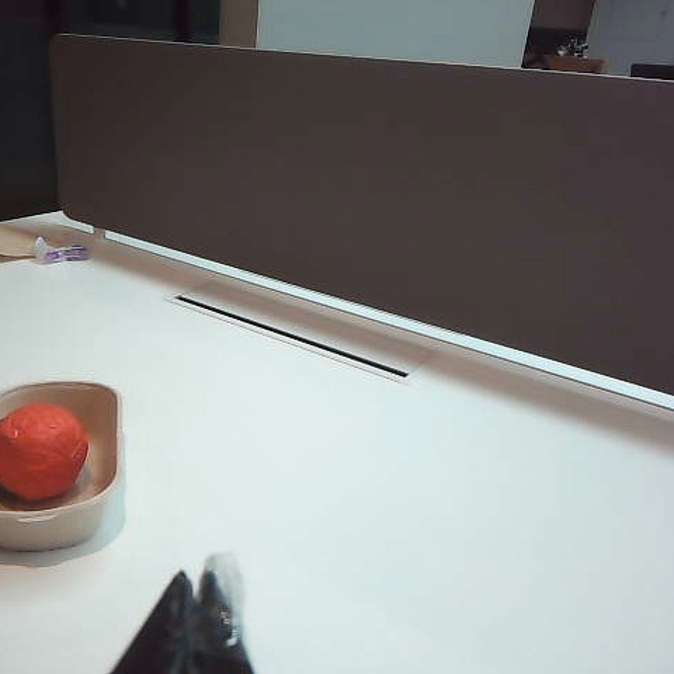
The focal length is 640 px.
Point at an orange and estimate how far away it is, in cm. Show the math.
Position in the image: (35, 451)
Edge pixels: (13, 495), (58, 405)
Size in the image = √((58 - 13)² + (495 - 405)²) = 101 px
Real size ≈ 7.5 cm
Distance from the camera = focal length · real size / size in the image = 640 · 7.5 / 101 = 47.5 cm
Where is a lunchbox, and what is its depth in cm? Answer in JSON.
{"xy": [100, 464], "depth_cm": 55.5}
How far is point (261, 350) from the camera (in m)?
0.803
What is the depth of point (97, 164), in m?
1.126
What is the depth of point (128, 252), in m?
1.139
